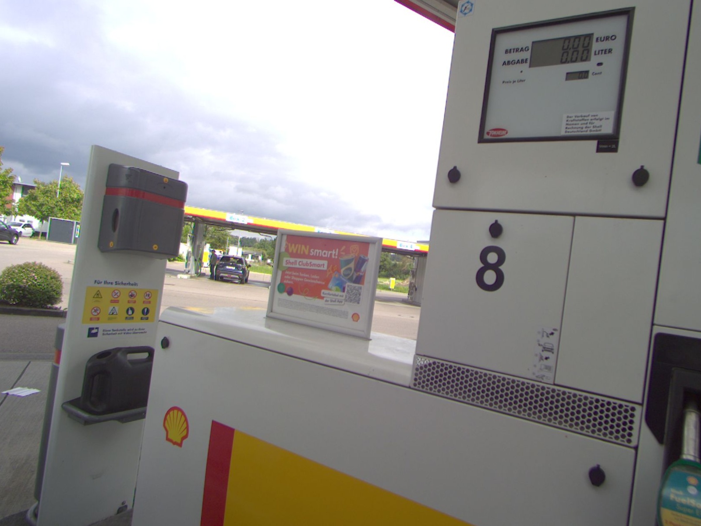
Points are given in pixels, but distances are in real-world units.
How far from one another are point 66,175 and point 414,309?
46.0 meters

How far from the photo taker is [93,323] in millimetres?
8094

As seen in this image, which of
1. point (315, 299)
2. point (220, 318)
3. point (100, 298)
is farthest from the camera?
point (315, 299)

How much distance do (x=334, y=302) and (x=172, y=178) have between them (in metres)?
20.4

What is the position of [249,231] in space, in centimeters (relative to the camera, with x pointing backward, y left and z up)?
(-2718, 614, 187)

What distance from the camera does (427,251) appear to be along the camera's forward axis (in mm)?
25851

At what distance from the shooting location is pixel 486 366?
906 cm

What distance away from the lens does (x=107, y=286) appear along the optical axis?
15.8 metres

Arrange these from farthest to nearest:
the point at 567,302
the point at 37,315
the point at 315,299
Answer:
1. the point at 567,302
2. the point at 315,299
3. the point at 37,315

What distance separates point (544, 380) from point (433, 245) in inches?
740

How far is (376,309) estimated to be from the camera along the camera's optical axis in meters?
22.2

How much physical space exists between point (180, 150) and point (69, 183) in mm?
58674

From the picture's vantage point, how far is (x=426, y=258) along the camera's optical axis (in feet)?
92.5

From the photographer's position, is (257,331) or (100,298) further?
(100,298)

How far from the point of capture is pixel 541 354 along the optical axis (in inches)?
406

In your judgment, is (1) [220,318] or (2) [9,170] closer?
(1) [220,318]

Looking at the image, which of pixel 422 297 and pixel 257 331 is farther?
pixel 422 297

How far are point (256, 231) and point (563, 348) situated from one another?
827 inches

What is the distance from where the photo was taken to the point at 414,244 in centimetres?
2574

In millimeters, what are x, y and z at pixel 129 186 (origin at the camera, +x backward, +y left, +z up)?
(-1997, 972, 326)

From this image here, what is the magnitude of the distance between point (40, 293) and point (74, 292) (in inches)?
219

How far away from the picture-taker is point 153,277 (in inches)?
89.1

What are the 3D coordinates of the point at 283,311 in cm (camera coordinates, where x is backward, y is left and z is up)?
(-1563, 236, -169)
